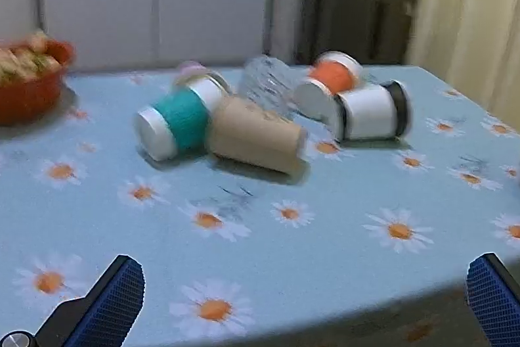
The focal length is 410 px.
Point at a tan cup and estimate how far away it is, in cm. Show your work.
Position in the image: (245, 132)
Opposite edges: (211, 121), (302, 146)
Size in pixels = √((302 − 211)² + (146 − 121)²) = 94 px
Actual size ≈ 9.5 cm
Distance = focal length × actual size ÷ size in pixels = 410 × 9.5 ÷ 94 = 41.4 cm
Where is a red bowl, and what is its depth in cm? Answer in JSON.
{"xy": [19, 102], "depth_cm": 41.8}
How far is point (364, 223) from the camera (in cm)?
37.1
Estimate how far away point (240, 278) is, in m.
0.30
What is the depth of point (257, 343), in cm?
25.3
